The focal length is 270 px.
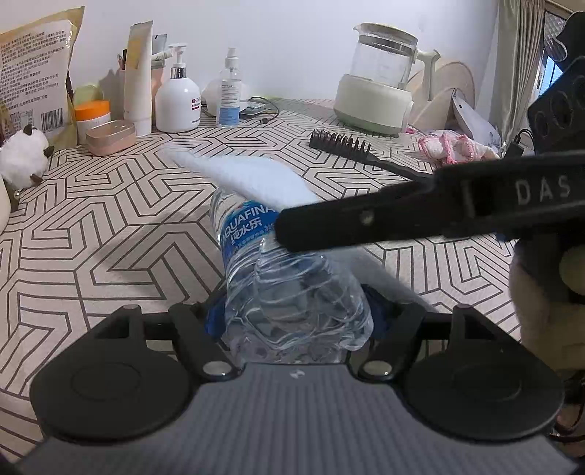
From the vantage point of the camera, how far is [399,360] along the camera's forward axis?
6.6cm

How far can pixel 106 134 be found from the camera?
0.953 feet

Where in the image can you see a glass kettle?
[380,84]

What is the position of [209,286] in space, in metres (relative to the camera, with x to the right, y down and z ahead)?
(-0.060, 0.036, 0.171)

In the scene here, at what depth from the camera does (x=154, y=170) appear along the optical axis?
27.9 centimetres

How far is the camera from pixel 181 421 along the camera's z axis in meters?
0.044

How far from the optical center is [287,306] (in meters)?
0.104

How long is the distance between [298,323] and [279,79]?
2.236 ft

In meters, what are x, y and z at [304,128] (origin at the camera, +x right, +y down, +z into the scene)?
(0.006, -0.184, 0.474)

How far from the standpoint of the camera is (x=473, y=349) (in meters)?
0.063

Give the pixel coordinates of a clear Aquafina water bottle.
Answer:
[278, 285]

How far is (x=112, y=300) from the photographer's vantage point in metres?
0.143

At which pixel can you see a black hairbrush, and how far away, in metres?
[351, 150], 0.384 metres

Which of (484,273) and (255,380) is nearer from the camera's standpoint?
(255,380)

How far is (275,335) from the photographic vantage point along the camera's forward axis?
0.103 m

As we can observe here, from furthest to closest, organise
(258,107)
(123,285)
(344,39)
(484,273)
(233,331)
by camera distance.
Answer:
(344,39) > (258,107) > (484,273) > (123,285) > (233,331)

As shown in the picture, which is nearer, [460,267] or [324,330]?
[324,330]

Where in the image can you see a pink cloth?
[453,146]

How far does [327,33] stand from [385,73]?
0.250 metres

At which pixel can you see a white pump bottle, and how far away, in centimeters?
[178,99], 35.4 centimeters

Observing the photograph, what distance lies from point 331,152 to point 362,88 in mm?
222

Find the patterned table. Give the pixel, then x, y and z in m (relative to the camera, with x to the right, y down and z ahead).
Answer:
(110,219), at (-0.168, -0.010, 0.201)

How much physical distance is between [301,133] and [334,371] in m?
0.434
